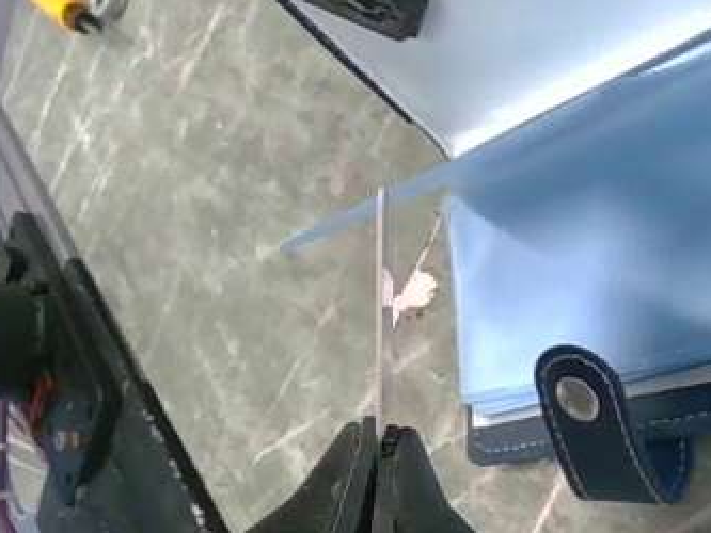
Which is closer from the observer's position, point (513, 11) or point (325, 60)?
point (513, 11)

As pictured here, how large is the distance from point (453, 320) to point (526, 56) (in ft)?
0.256

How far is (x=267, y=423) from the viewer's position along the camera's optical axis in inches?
13.01

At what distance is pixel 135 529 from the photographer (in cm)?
41.0

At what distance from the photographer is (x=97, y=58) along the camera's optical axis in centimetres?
52.2

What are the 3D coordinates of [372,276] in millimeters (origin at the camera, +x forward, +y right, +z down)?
(290, 6, 3)

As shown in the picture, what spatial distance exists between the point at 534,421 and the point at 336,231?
0.120 meters

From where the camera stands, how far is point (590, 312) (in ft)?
0.641

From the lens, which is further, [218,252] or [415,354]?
[218,252]

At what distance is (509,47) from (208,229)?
0.670ft

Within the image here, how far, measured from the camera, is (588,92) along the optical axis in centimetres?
20.7

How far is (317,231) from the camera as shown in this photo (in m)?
0.317

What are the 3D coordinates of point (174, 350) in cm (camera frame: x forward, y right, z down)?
(40.0, -7.7, 3.7)

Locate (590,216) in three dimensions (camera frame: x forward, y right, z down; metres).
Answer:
(0.199, 0.051, -0.011)

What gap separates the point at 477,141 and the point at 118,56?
30.9 centimetres

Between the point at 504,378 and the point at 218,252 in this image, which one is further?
the point at 218,252

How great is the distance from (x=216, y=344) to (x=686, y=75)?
0.230 metres

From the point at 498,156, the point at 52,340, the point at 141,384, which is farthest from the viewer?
the point at 52,340

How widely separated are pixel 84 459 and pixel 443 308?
25.3 cm

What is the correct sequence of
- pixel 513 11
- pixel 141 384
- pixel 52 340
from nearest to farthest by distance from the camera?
pixel 513 11
pixel 141 384
pixel 52 340

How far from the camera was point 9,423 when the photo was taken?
1.866ft

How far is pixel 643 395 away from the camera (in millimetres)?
185

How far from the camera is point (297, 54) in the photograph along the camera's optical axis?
34.3cm
